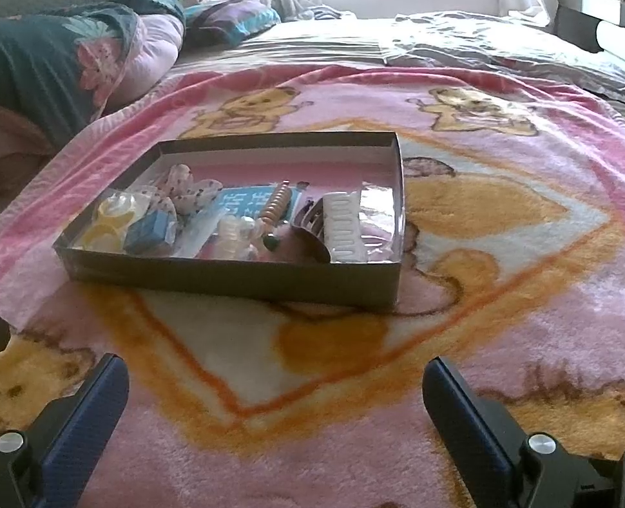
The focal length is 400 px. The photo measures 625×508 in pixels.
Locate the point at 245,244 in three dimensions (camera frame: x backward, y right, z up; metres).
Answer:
(-0.299, -0.051, 0.007)

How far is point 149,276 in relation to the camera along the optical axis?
29.5cm

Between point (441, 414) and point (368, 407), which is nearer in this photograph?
point (441, 414)

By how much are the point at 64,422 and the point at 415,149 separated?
46.6cm

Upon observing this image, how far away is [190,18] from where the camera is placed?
121.4 centimetres

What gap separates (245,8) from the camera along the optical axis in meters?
1.341

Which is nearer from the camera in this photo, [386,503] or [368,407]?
[386,503]

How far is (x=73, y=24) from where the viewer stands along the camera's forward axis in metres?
0.556

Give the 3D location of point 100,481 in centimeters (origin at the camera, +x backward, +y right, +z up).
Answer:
(-17.4, -11.7, -13.1)

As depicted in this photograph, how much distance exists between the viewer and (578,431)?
176 mm

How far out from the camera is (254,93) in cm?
70.9

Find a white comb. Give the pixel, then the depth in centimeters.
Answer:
(342, 223), 29.0 centimeters

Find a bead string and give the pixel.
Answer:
(274, 205)

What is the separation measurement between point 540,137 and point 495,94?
19.5 centimetres

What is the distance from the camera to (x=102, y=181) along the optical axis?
1.637ft

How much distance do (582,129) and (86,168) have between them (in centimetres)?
78.3

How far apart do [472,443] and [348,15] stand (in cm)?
271.8

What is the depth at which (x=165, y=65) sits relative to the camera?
0.909m

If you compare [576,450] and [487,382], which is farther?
[487,382]
